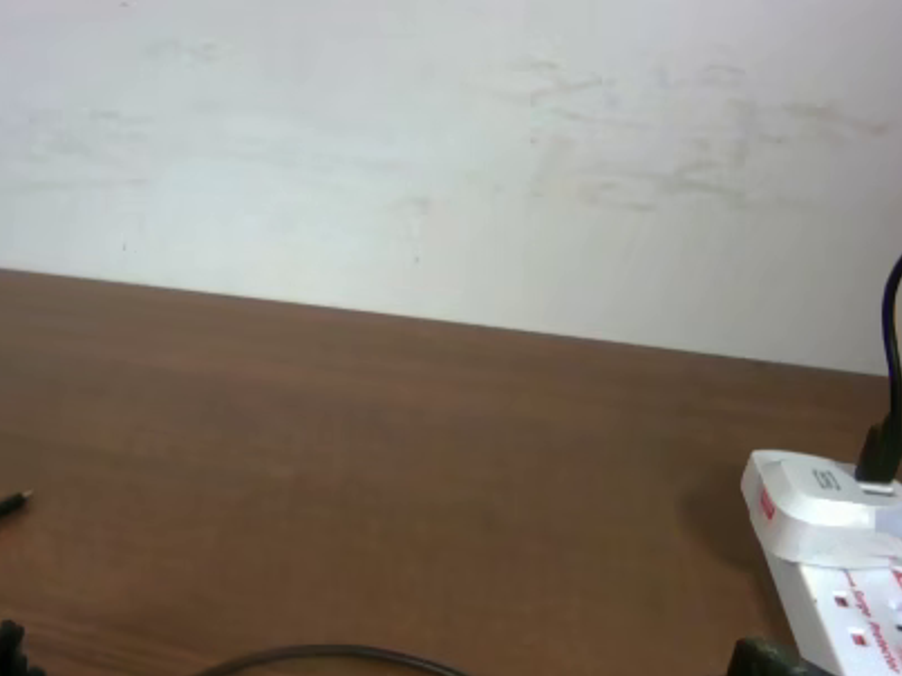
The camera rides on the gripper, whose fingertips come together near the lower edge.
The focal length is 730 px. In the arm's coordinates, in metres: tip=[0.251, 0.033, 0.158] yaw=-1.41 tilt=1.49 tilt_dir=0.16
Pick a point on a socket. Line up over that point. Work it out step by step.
Socket: pixel (869, 605)
Spot straight below the gripper: below the image
Error right in the image ~ 0.216 m
Error up in the image ~ 0.165 m
Image right, in the arm's axes = (cos(yaw), sin(yaw)) = (cos(-1.41), sin(-1.41)) = (0.160, -0.987)
Image up, in the arm's axes = (-sin(yaw), cos(yaw)) = (0.987, 0.160)
Move = error right * image right + error up * image up = 0.216 * (0.160, -0.987) + 0.165 * (0.987, 0.160) = (0.197, -0.187) m
Goal = tip + move = (0.251, 0.033) + (0.197, -0.187) = (0.448, -0.154) m
Length of the move = sqrt(0.197**2 + (-0.187)**2) = 0.272 m
Already lined up (within 0.02 m)? 0.272 >= 0.02, so no
